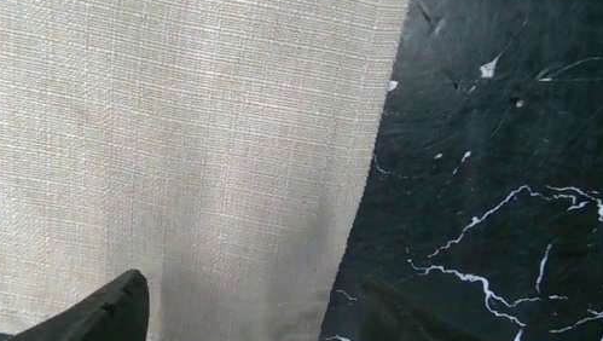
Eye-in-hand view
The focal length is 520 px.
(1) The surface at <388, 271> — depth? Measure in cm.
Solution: 17.0 centimeters
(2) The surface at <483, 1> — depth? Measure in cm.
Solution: 15.4 centimeters
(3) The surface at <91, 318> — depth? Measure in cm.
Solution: 10.0 centimeters
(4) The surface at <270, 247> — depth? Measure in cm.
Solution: 16.2 centimeters
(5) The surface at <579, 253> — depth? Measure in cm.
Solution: 17.6 centimeters
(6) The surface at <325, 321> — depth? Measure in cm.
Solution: 17.1 centimeters
